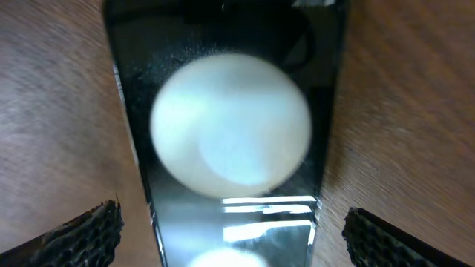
Input: What's the horizontal offset of the phone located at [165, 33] from the tool tip in this view?
Output: 22 millimetres left
Input: how much further does the gripper need to advance to be level with the phone
Output: 12 millimetres
